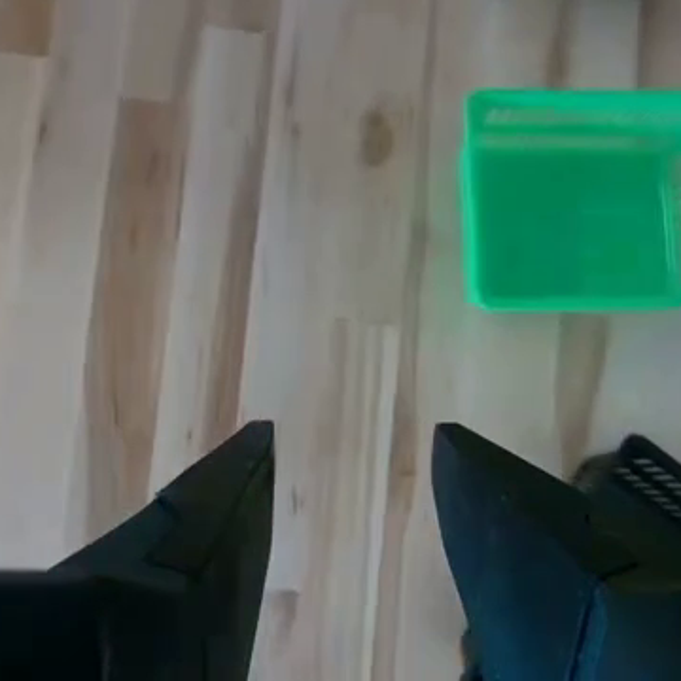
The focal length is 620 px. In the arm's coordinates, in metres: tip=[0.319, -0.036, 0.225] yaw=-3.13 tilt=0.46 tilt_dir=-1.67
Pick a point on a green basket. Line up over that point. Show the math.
Green basket: pixel (608, 199)
Where the gripper would land: (307, 427)
Offset right in the image ≈ 0.181 m
Offset up in the image ≈ 0.135 m
Image right, in the arm's axes = (cos(yaw), sin(yaw)) = (cos(-3.13), sin(-3.13)) = (-1.000, -0.012)
Image up, in the arm's axes = (-sin(yaw), cos(yaw)) = (0.012, -1.000)
Move = offset right × image right + offset up × image up = 0.181 × (-1.000, -0.012) + 0.135 × (0.012, -1.000) = (-0.179, -0.137) m
Goal = tip + move = (0.319, -0.036) + (-0.179, -0.137) = (0.140, -0.173) m
Length of the move = √((-0.179)² + (-0.137)²) = 0.225 m
Already lined up (within 0.02 m)? 0.225 ≥ 0.02, so no
